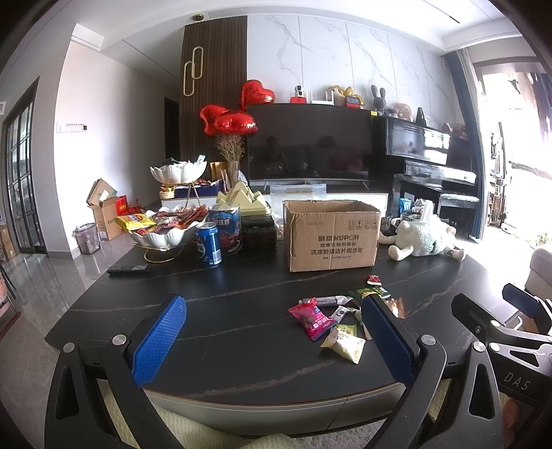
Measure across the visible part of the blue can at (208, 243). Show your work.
True span ≈ 5.5 cm
Opposite edges: (197, 245), (218, 242)
Apparent span = √((218 − 197)² + (245 − 242)²) = 21 px
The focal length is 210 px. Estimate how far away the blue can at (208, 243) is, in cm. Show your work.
Distance from the camera = focal length × true span ÷ apparent span = 210 × 5.5 ÷ 21 = 55.0 cm
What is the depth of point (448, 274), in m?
0.45
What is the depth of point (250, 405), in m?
0.21
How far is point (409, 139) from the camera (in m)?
1.60
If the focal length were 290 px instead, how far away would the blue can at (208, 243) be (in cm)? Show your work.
Distance from the camera = focal length × true span ÷ apparent span = 290 × 5.5 ÷ 21 = 76.0 cm
